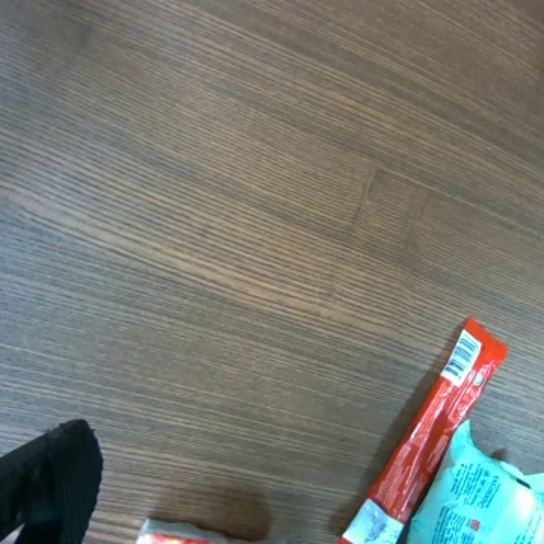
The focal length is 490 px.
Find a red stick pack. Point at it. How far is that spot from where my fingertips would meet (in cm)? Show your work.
Where the fingertips would meet: pixel (340, 446), depth: about 9.5 cm
Red stick pack: pixel (476, 357), depth: about 30.7 cm
Forward = object depth - fingertip depth = 30.7 - 9.5 = 21.2 cm
Right of the fingertips: about 8.3 cm
Down from the fingertips: about 1.9 cm
Total distance = sqrt(forward^2 + right^2 + down^2) = sqrt(21.2^2 + 8.3^2 + 1.9^2) = 22.8 cm
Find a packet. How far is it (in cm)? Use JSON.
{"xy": [487, 505], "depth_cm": 27.0}
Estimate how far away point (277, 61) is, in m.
0.273
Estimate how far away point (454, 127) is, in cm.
31.1
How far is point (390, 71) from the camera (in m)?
0.296
